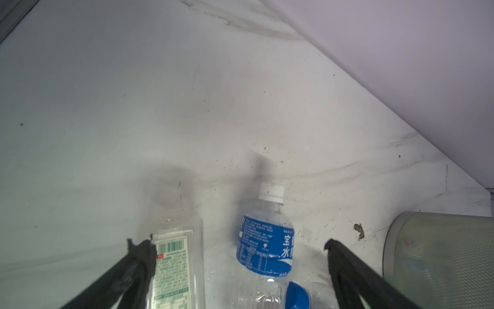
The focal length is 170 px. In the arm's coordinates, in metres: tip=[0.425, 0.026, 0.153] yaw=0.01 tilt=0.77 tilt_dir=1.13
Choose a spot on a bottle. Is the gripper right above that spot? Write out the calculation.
Bottle: pixel (265, 249)
Where the gripper would land: (202, 218)
Gap right in the picture ≈ 0.056 m
Gap up in the picture ≈ -0.026 m
Picture right, in the arm's axes = (cos(yaw), sin(yaw)) = (cos(0.01), sin(0.01)) = (1.000, 0.010)
Picture up, in the arm's axes = (-sin(yaw), cos(yaw)) = (-0.010, 1.000)
Move = gap right × picture right + gap up × picture up = 0.056 × (1.000, 0.010) + (-0.026) × (-0.010, 1.000) = (0.056, -0.025) m
Target = tip + move = (0.425, 0.026) + (0.056, -0.025) = (0.481, 0.001) m
Length of the move = √(0.056² + (-0.025)²) = 0.061 m
Lined up (within 0.02 m)? 0.061 ≥ 0.02, so no
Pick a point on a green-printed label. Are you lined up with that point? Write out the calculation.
Green-printed label: pixel (170, 280)
Where the gripper would land: (202, 218)
Gap right in the picture ≈ -0.033 m
Gap up in the picture ≈ -0.038 m
Picture right, in the arm's axes = (cos(yaw), sin(yaw)) = (cos(0.01), sin(0.01)) = (1.000, 0.010)
Picture up, in the arm's axes = (-sin(yaw), cos(yaw)) = (-0.010, 1.000)
Move = gap right × picture right + gap up × picture up = -0.033 × (1.000, 0.010) + (-0.038) × (-0.010, 1.000) = (-0.033, -0.038) m
Target = tip + move = (0.425, 0.026) + (-0.033, -0.038) = (0.392, -0.012) m
Length of the move = √((-0.033)² + (-0.038)²) = 0.050 m
Lined up (within 0.02 m)? 0.050 ≥ 0.02, so no
